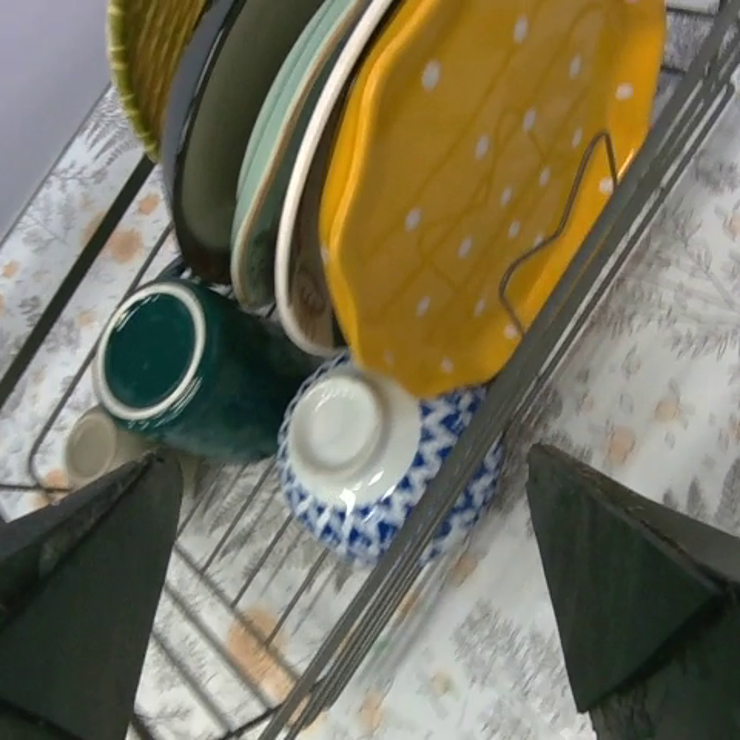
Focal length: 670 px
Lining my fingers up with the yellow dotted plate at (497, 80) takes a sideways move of 51mm to the right.
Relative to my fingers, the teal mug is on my left.
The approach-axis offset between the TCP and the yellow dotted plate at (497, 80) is 154mm.
